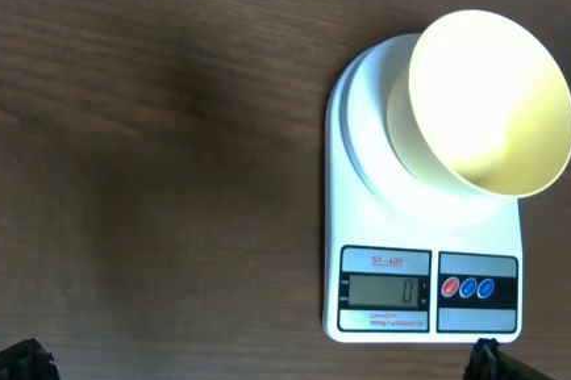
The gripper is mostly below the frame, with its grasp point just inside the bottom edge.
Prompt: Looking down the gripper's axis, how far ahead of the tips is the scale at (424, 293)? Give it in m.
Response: Something like 0.167 metres.

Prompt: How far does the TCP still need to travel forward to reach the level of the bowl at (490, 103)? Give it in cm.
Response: Estimated 23.7 centimetres.

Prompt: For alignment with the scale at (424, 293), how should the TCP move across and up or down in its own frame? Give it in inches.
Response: Go 4.3 inches to the right and 3.9 inches down.

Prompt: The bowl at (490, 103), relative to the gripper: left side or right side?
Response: Right!

